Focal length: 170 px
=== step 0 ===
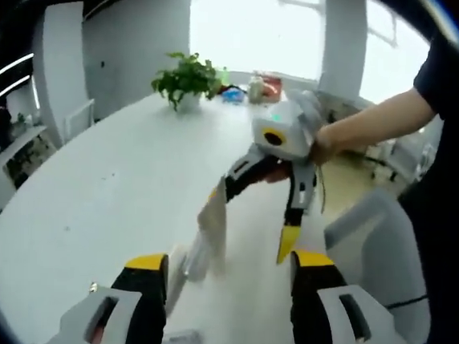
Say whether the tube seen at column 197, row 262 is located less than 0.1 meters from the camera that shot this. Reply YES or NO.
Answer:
NO
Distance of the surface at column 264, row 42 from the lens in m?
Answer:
1.698
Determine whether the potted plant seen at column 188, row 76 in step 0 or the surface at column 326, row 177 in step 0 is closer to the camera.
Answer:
potted plant seen at column 188, row 76 in step 0
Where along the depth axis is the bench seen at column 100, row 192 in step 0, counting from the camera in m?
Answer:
0.379
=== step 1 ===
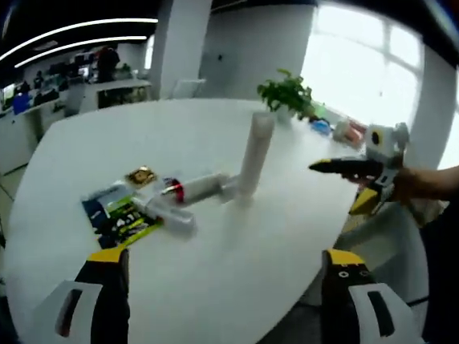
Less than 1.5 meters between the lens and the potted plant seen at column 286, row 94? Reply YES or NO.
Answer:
YES
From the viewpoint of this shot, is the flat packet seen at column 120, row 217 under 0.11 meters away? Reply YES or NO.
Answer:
NO
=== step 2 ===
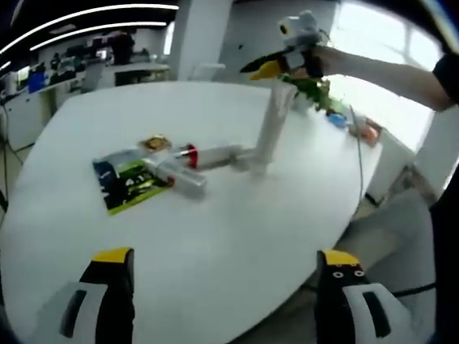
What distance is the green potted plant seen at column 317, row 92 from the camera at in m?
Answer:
0.828
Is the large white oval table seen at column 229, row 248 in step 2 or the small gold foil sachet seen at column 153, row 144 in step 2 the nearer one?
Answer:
large white oval table
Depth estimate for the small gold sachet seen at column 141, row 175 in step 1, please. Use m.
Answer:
0.357
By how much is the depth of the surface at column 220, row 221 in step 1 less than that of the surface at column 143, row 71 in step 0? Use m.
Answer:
1.794
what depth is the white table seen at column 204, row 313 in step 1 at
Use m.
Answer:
0.161
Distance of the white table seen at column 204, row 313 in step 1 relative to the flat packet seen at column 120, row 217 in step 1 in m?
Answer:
0.211
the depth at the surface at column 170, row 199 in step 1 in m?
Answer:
0.306
